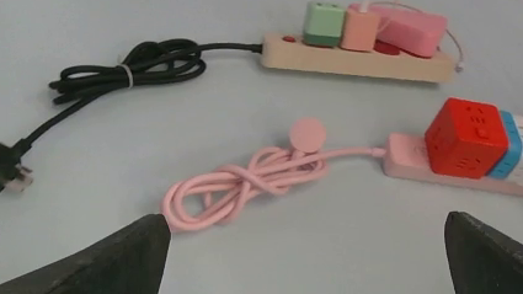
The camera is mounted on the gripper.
Q1. If this photo were rotated 90 degrees clockwise, would the peach plug near <361, 28> end up nearer the bottom or top?
A1. bottom

Q2. If a waterline drawn on the image rose steadily from its bottom edge, which of the small green plug near <321, 23> or the blue cube near <513, 151> would it reach first?
A2. the blue cube

Q3. Would 'it's to the right of the red cube near <467, 133>' be a correct hint for locating the peach plug near <361, 28> in this photo?
A3. no

Q4. Suppose the arm on whichever side of the frame is closer handles the red cube near <467, 133>. Is that the left-side arm?
A4. no

